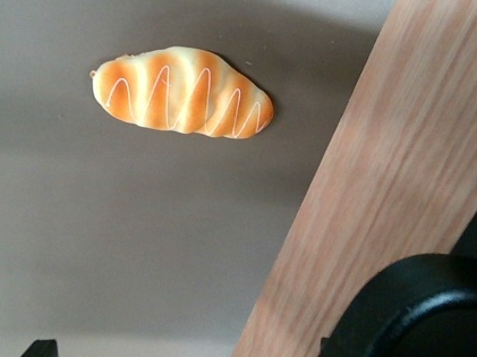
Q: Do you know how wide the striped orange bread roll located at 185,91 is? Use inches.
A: I'd say 2.3 inches.
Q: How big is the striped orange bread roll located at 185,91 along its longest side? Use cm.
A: I'd say 13.1 centimetres.
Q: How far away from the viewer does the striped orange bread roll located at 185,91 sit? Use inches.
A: Roughly 11.8 inches.
